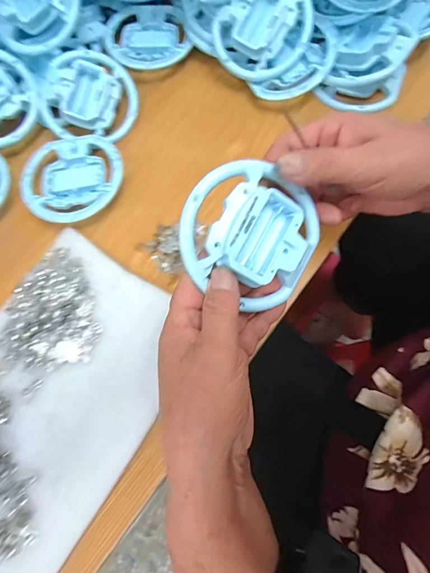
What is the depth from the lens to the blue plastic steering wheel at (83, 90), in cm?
35.7
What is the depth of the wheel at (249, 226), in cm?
23.0
